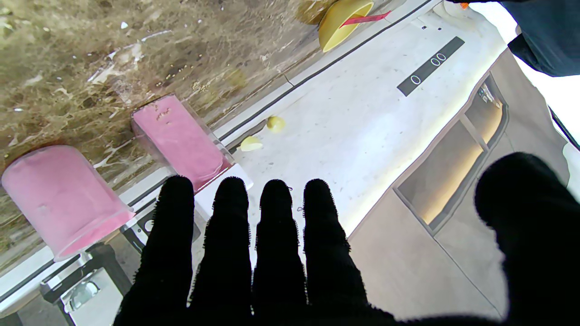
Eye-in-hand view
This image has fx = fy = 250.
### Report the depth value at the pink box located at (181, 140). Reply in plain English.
25.7 cm, roughly.

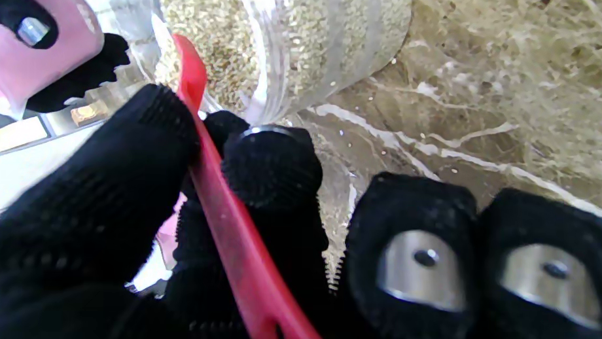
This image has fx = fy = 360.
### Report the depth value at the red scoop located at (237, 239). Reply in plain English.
7.3 cm, roughly.

